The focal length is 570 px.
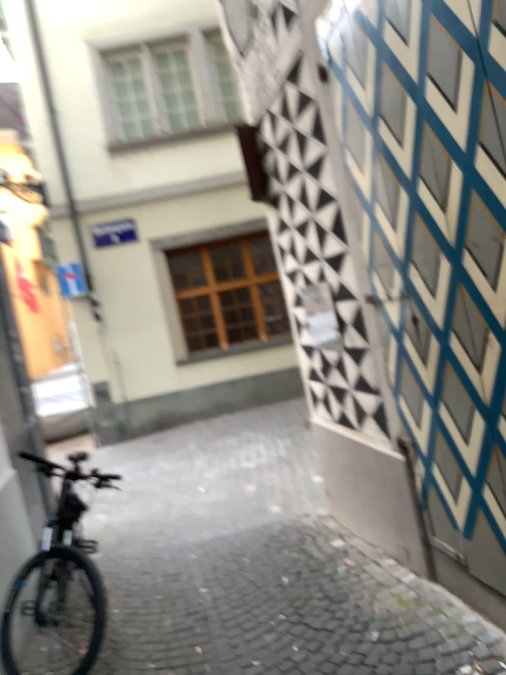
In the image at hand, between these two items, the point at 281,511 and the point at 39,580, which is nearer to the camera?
the point at 39,580

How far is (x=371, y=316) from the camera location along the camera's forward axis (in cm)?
288

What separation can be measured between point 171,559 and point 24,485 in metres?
1.15

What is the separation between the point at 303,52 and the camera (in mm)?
2979

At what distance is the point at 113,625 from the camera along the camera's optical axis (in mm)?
3184

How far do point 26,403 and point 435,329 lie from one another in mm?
3683

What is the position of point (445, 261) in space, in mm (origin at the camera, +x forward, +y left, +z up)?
(2121, -713, 277)

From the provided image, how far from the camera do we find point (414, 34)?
197cm

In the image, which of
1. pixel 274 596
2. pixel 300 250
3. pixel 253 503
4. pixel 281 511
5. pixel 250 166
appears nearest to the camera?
pixel 274 596

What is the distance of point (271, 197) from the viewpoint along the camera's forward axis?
3975 mm

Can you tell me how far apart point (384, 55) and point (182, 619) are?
2.92m

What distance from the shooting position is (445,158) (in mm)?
1974

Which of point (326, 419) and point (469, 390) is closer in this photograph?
point (469, 390)

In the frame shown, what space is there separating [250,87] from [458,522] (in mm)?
3010

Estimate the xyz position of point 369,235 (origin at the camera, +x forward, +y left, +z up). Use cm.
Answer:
(268, -54, 47)

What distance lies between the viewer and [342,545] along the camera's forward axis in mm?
3572

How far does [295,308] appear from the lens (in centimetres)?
400

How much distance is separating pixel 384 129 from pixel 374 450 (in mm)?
1737

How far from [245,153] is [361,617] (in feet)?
10.3

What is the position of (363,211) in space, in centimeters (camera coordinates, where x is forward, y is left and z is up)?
(267, -51, 58)

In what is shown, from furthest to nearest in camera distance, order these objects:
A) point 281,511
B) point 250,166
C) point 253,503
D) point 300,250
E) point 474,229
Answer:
point 253,503 > point 281,511 > point 250,166 > point 300,250 > point 474,229

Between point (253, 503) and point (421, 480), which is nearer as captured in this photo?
point (421, 480)

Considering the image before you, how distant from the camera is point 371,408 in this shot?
316 cm
